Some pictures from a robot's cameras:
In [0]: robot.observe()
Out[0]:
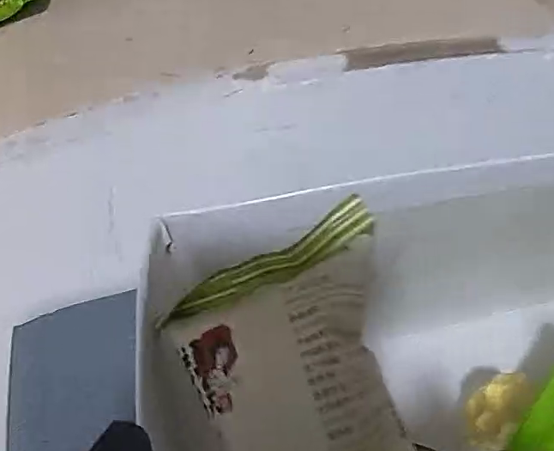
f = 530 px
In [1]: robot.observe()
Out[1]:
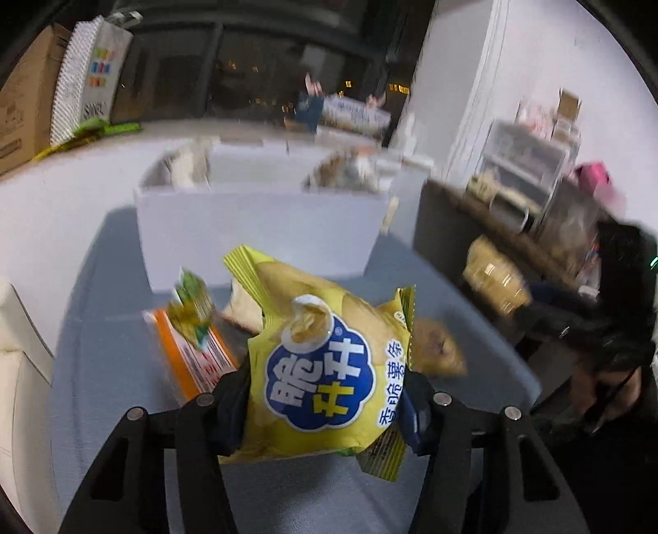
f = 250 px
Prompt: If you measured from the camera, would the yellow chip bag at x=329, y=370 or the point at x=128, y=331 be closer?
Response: The yellow chip bag at x=329, y=370.

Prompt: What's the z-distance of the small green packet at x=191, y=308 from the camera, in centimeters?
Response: 19.1 centimetres.

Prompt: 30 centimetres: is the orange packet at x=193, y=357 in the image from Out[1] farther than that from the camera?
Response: No.

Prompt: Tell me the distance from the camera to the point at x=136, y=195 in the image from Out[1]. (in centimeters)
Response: 17.1 centimetres.

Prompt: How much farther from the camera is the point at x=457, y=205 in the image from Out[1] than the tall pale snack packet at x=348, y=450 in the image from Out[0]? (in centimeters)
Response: 48.7 centimetres.

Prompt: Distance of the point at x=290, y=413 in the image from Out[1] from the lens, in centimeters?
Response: 7.3 centimetres.

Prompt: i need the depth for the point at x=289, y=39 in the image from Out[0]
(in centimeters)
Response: 26.1 centimetres.

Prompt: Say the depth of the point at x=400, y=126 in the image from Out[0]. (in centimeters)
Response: 27.3 centimetres.

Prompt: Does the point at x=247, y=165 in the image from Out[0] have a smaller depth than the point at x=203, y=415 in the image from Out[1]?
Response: No.

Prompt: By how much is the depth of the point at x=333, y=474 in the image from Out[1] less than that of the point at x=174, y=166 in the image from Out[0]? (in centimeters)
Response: 11.7 centimetres.

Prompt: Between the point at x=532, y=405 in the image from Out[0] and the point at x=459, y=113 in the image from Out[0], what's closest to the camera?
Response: The point at x=532, y=405 in the image from Out[0].

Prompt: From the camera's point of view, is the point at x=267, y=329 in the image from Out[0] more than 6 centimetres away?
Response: Yes.

